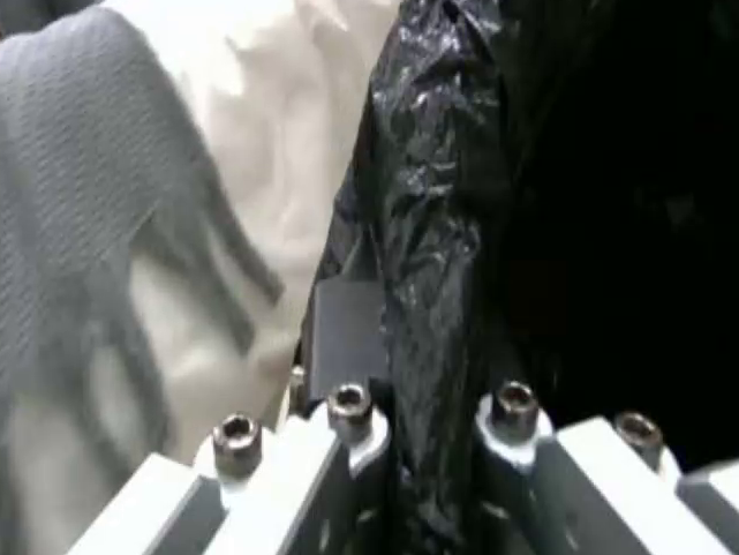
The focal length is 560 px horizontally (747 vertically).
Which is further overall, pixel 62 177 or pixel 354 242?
pixel 62 177

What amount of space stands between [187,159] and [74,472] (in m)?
0.16

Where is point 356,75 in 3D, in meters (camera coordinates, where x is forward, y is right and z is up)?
(0.520, -0.012, 0.140)

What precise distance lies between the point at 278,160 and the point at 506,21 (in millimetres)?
335

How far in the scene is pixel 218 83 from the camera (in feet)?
1.32

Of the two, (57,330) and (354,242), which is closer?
(354,242)

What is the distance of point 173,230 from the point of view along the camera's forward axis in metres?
0.36

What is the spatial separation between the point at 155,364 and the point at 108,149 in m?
0.10

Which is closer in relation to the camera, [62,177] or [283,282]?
[62,177]

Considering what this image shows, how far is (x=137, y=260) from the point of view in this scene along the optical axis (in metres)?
0.34

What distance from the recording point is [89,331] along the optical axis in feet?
1.00

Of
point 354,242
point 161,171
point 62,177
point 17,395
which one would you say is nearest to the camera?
point 354,242

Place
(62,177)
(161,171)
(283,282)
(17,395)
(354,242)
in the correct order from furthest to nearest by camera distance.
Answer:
(283,282) > (161,171) > (62,177) > (17,395) > (354,242)

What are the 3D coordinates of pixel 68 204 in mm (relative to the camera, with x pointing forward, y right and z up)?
(315, -173, 31)

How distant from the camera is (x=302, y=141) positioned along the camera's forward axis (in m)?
0.46

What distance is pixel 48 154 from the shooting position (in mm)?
315

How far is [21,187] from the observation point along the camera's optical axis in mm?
301

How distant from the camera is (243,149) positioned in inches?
16.16

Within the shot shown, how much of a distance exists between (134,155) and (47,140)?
50mm

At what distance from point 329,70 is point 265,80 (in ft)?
0.24

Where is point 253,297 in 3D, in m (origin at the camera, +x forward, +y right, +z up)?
(0.397, -0.083, -0.010)

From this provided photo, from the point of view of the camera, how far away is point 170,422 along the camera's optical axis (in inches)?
12.95

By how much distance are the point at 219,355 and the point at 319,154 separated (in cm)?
16.4
